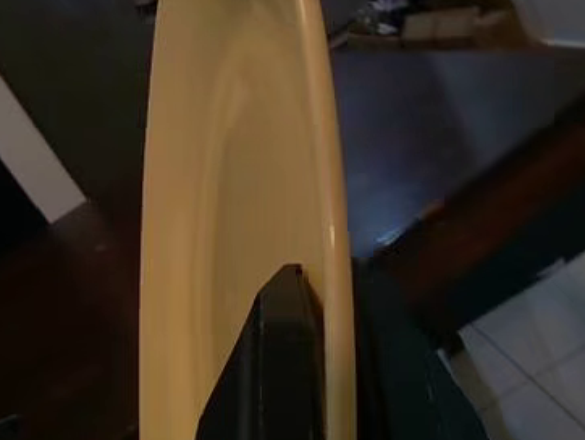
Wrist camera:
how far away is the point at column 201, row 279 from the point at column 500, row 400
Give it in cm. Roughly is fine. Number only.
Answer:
109
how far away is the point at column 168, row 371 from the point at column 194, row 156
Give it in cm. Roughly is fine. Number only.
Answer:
7
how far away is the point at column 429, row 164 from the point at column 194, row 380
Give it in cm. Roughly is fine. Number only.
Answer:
36
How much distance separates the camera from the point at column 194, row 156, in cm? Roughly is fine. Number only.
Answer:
20
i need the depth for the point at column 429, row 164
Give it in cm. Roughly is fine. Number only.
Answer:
52
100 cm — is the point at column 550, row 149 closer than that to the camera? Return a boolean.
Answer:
True
